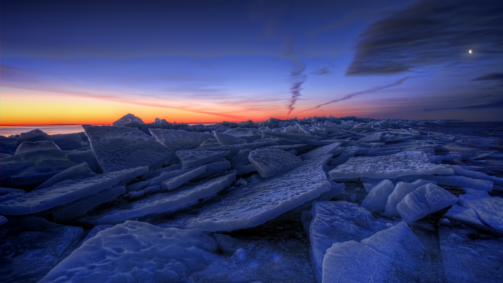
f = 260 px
What's the distance between the surface at (28, 181) and the white ice chunk at (264, 199) (centimeters)? A rough figure will do. Return JSON. -> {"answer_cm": 249}
Which would the camera see as farther away: the surface at (428, 200) or the surface at (111, 197)? Return JSON. -> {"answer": "surface at (111, 197)"}
What is the distance between the camera and the white ice chunk at (264, 199) (centimeters)? A rough figure will do. Return JSON. -> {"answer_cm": 227}
what is distance of the surface at (412, 219) to the camera
(in centimeters) A rough figure will do. Return JSON. -> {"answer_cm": 208}
